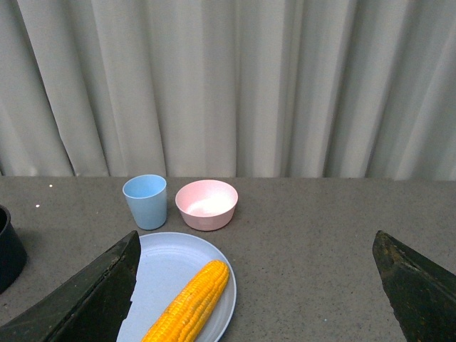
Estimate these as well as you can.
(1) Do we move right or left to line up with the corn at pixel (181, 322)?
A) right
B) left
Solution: B)
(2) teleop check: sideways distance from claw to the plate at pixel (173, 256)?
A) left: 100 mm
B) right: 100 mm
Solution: A)
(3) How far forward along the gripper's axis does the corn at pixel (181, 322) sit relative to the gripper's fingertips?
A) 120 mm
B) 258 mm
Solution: A)
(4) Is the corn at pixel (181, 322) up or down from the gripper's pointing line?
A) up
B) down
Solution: B)
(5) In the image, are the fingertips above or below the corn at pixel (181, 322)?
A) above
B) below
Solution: A)
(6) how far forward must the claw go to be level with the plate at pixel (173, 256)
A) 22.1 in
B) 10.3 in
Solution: B)
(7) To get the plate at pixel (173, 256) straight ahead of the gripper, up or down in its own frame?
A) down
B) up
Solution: A)
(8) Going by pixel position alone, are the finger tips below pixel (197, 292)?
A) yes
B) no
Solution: B)
